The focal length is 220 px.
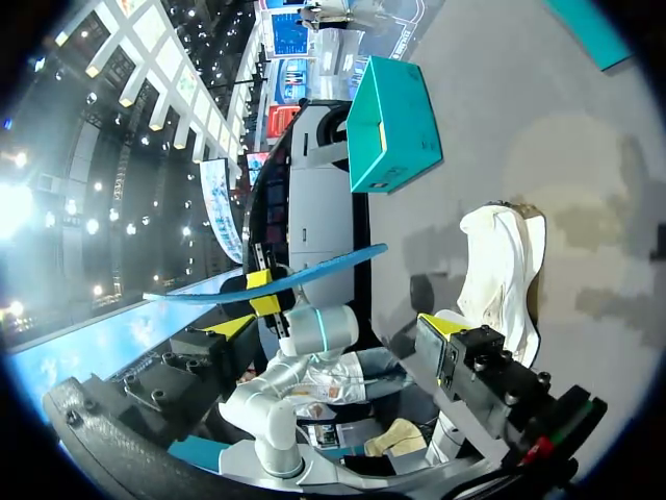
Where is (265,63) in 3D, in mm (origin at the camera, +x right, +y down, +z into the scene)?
(-2764, -6801, 6117)

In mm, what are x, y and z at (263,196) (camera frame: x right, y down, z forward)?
(-954, -567, 2700)

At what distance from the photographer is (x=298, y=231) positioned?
261.6 cm

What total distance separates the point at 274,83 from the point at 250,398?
323.46 inches

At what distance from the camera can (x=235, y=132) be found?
254.26 inches

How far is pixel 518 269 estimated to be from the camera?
0.193 meters

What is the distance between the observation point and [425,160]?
0.452m

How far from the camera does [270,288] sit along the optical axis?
184 mm

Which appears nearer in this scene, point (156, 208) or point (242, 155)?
point (156, 208)

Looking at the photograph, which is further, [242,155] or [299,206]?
[242,155]

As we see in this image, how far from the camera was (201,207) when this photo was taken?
20.214 feet

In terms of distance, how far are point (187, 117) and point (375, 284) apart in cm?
754.3

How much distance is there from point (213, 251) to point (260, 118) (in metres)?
4.802

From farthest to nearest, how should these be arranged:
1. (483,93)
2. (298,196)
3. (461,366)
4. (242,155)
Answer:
(242,155) → (298,196) → (483,93) → (461,366)

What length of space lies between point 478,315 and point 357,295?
2.620 metres

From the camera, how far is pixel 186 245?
224.63 inches

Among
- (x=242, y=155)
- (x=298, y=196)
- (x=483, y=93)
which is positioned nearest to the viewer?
(x=483, y=93)

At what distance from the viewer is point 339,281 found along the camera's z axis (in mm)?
2713

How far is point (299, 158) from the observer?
264.5cm

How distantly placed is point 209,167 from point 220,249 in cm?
268.7

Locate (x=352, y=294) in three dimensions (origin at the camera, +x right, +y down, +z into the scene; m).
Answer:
(0.182, 0.685, 2.756)

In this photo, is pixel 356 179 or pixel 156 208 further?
pixel 156 208

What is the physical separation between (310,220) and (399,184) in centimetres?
204.7
